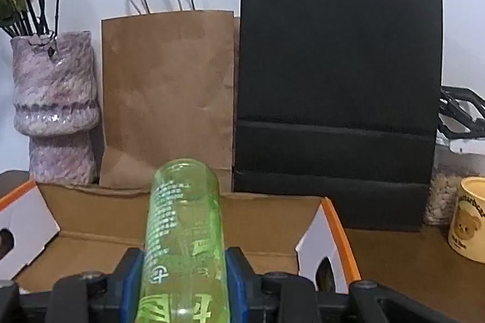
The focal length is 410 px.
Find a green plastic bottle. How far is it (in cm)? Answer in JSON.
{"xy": [183, 317], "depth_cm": 10.8}
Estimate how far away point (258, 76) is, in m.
0.482
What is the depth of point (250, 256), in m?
0.429
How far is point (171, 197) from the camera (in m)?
0.154
